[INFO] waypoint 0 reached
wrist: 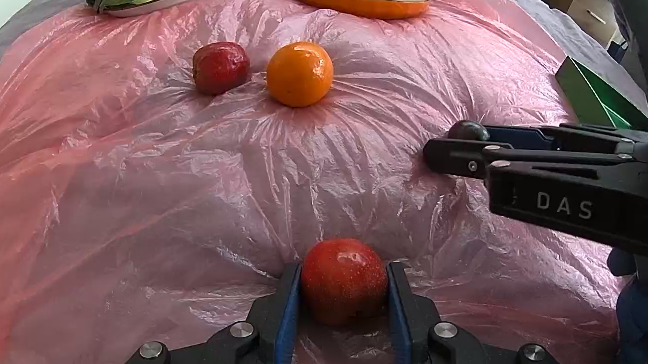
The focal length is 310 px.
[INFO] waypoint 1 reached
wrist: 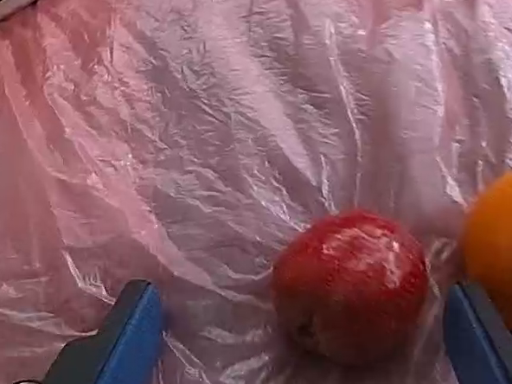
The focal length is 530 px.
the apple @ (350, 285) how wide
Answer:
3.6 cm
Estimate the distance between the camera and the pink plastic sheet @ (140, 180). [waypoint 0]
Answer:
11.7 cm
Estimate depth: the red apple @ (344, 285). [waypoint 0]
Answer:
10.1 cm
